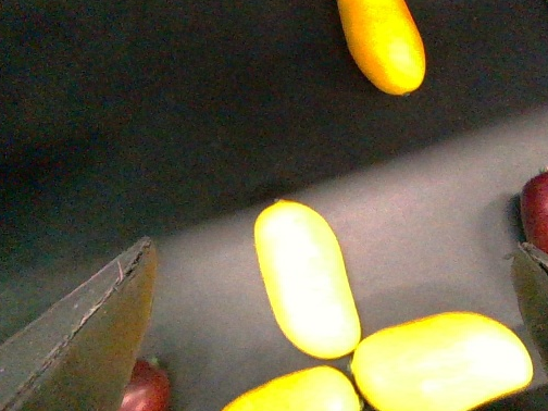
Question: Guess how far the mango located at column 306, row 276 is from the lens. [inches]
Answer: Roughly 11.6 inches from the viewpoint.

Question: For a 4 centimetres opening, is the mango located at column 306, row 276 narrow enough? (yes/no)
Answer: no

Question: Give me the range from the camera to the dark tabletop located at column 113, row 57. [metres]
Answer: Close to 0.413 metres.

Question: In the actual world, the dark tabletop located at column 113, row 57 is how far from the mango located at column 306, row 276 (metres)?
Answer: I'd say 0.281 metres.

